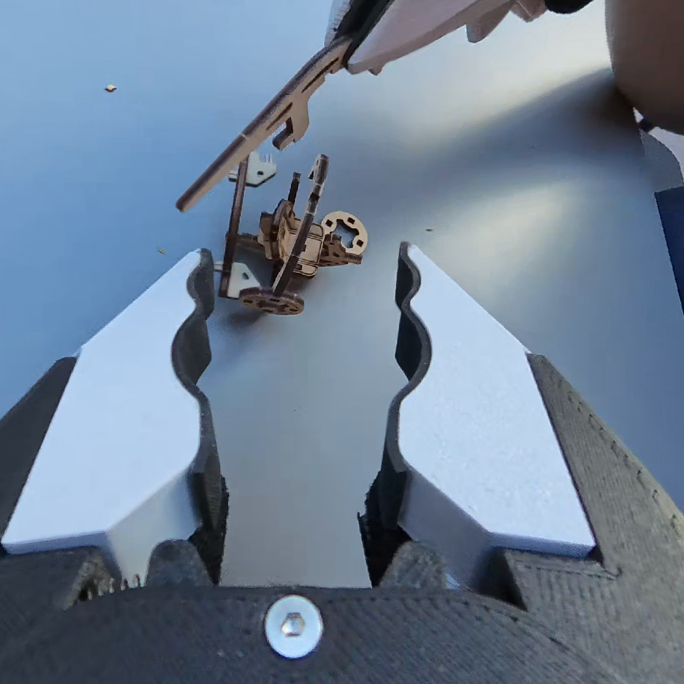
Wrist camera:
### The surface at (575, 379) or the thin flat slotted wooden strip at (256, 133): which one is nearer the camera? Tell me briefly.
The thin flat slotted wooden strip at (256, 133) is closest.

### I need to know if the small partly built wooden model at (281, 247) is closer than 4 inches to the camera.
no

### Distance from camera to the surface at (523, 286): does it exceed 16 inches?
no

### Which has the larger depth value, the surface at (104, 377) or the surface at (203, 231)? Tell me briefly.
Farther: the surface at (203, 231)

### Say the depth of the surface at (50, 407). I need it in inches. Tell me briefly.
Somewhere near 3.1 inches.

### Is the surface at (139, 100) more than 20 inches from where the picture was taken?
no

